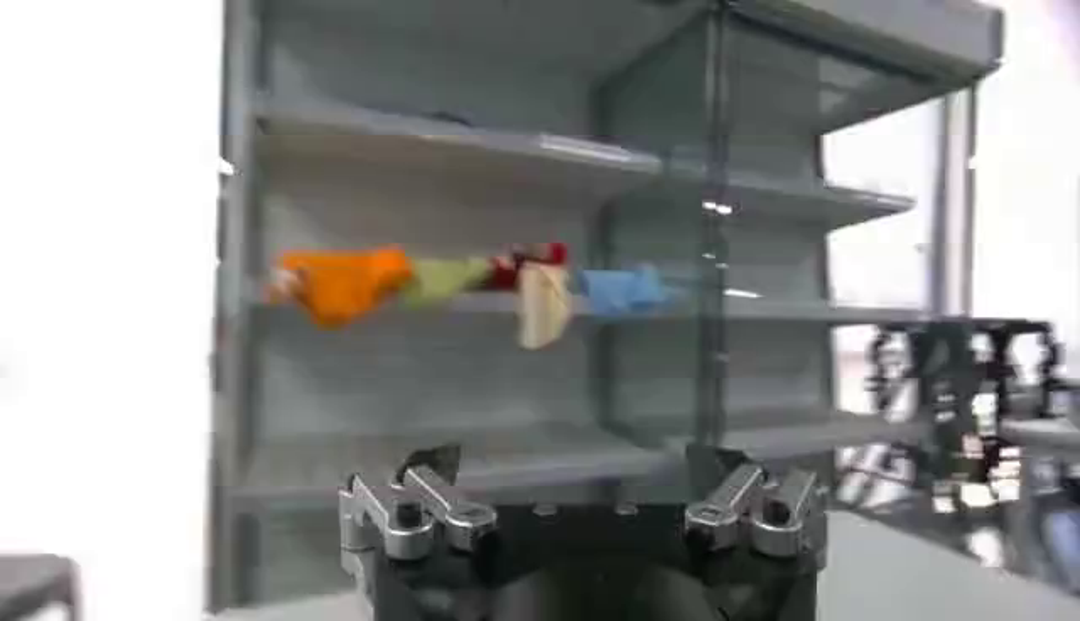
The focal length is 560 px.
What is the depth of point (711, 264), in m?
1.21
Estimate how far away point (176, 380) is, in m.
1.39
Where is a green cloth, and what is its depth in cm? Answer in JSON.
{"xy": [444, 277], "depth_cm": 105.6}
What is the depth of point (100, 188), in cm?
132.9
